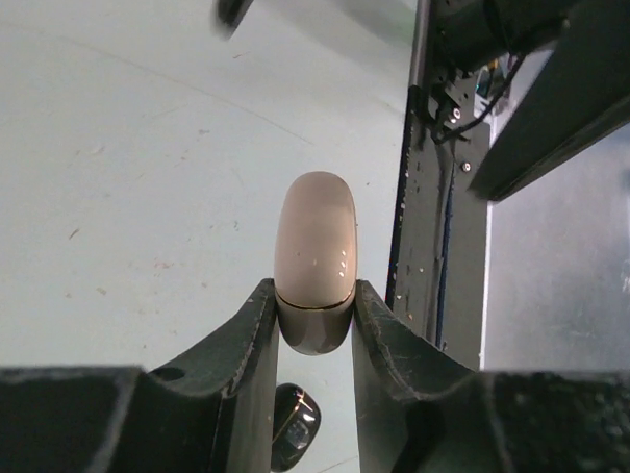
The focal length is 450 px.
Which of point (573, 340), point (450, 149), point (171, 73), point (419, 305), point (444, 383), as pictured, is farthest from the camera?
point (573, 340)

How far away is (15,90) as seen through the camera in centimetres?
25.8

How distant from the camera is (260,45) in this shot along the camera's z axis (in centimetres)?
35.6

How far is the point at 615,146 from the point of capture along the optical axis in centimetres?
68.6

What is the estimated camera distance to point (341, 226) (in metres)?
0.12

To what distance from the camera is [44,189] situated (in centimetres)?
25.9

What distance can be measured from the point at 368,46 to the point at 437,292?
0.793 ft

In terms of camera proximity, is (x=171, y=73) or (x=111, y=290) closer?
(x=111, y=290)

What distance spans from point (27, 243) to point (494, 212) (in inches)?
16.79

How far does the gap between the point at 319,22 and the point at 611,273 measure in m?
0.53

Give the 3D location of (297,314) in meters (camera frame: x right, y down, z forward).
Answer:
(-0.005, 0.020, 0.117)

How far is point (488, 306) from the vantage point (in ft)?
1.49

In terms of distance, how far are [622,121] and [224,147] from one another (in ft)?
0.86

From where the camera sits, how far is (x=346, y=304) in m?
0.12

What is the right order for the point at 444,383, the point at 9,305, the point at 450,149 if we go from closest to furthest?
the point at 444,383, the point at 9,305, the point at 450,149

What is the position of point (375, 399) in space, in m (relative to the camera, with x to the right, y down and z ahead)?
(0.010, 0.027, 0.073)

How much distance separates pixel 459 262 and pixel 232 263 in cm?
23.5

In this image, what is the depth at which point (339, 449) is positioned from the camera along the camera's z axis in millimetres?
338

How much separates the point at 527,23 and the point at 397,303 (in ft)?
0.88

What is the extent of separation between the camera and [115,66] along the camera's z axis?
0.29 meters

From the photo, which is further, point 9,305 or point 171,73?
point 171,73

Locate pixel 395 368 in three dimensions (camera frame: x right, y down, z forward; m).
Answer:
(0.014, 0.023, 0.077)

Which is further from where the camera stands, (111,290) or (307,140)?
(307,140)
